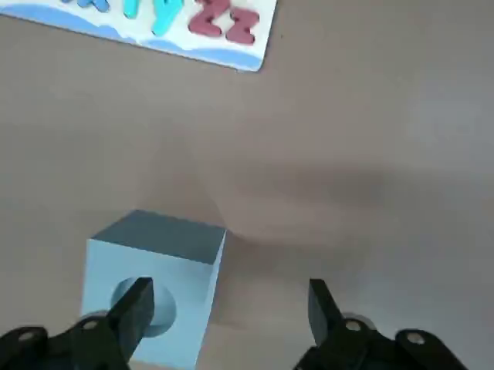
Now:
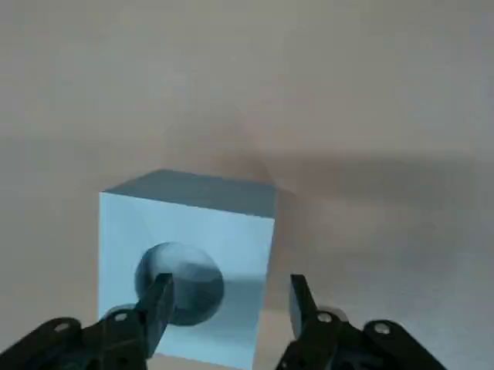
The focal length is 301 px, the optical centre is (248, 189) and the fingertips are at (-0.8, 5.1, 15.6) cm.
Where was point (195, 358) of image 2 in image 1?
[153, 362]
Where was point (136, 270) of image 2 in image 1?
[111, 296]
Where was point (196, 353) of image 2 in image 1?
[154, 358]
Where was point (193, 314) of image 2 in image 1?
[153, 328]
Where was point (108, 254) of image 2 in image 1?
[91, 283]
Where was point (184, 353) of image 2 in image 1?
[144, 358]
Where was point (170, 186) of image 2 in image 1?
[142, 230]
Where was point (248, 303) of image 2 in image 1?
[196, 322]
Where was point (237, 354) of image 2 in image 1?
[184, 359]
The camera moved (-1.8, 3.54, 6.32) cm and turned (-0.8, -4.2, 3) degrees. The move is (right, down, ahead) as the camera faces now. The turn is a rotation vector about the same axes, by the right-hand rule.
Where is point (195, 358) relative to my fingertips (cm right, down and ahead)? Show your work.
In image 1: (153, 362)
Lens distortion: small
Without the rotation = (153, 362) rotated by (0.8, 4.2, -3) degrees = (186, 357)
Parallax in x = 186 - 195 = -9 px, too small to triangulate
Depth ≈ 16.5 cm
Right of the camera = (x - centre x) * depth / focal length = (195 - 248) * 16.5 / 301 = -2.9 cm
Down from the camera = (y - centre y) * depth / focal length = (358 - 189) * 16.5 / 301 = 9.3 cm
Offset = (right, down, depth) - fingertips = (-2.9, 9.3, 16.5) - (-0.8, 5.1, 15.6) = (-2.1, 4.2, 0.9) cm
Between the fingers? no
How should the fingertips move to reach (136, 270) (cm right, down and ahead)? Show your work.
In image 1: (111, 296)
Lens distortion: small
Without the rotation = (111, 296) rotated by (0.8, 4.2, -3) degrees = (143, 294)
Parallax in y = 294 - 270 = 24 px
Pixels from centre = 294 - 189 = 105 px
Depth = (focal length * move down - pixels from centre * move ahead) / parallax = (301 * 3.54 - 105 * 6.32) / 24 = (1065.54 - 663.6) / 24 = 401.94 / 24 = 16.7 cm
Right of the camera = (x - centre x) * depth / focal length = (136 - 248) * 16.7 / 301 = -6.2 cm
Down from the camera = (y - centre y) * depth / focal length = (270 - 189) * 16.7 / 301 = 4.5 cm
Offset = (right, down, depth) - fingertips = (-6.2, 4.5, 16.7) - (-0.8, 5.1, 15.6) = (-5.4, -0.6, 1.1) cm
Between the fingers? no
